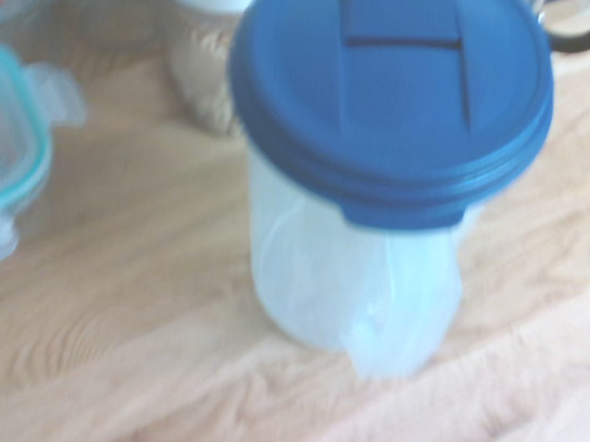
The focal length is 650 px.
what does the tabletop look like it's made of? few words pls Light-coloured wood, or a wood-look surface
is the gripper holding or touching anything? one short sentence No gripper is visible in the photo, so I can't see it holding or touching anything.
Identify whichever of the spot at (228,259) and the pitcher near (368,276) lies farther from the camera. the spot at (228,259)
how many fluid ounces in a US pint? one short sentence There are 16 US fluid ounces in a US pint.
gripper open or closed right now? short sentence I can't tell, because the gripper's fingers aren't in view.
